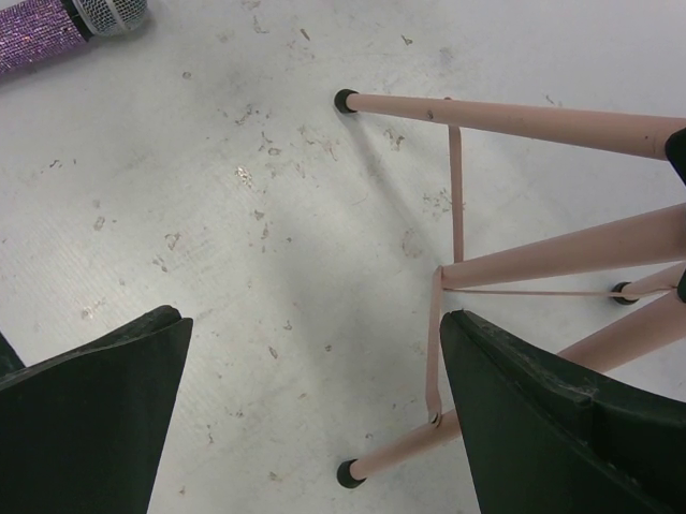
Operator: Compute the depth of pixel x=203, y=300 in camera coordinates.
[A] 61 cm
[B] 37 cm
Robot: [B] 37 cm
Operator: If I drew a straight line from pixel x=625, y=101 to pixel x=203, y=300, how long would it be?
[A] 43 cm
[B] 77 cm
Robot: [A] 43 cm
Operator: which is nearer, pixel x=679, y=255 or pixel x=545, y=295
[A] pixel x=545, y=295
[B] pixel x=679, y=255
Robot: [B] pixel x=679, y=255
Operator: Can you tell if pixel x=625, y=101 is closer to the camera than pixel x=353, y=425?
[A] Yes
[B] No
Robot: [B] No
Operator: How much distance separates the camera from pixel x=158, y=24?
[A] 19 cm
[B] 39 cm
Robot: [B] 39 cm
